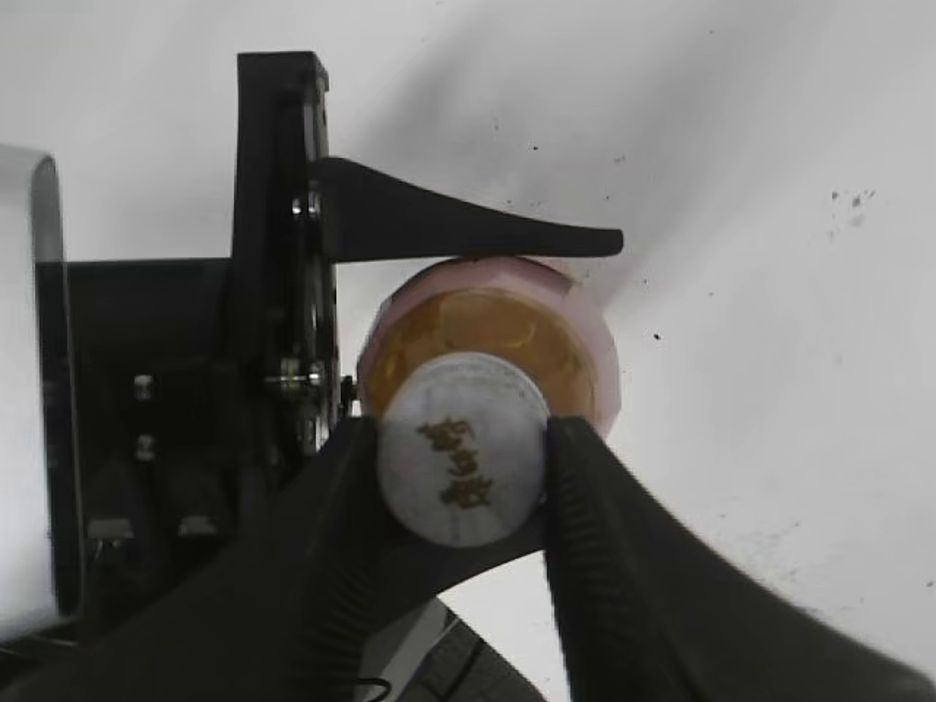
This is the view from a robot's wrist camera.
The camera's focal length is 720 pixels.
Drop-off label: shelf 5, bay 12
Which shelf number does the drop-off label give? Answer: The label gives shelf 5.
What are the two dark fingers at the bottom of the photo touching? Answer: They are touching the sides of a round, pale grey cap with brown characters on it.
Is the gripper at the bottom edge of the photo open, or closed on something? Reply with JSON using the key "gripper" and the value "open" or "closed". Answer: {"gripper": "closed"}
What's the straight-line gap from fingertip to the cap at pixel <465, 468>? Answer: The gap between the jaw tips and the cap at pixel <465, 468> is about 0.8 in.
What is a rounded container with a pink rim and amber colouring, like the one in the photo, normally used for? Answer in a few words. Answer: Storing things inside
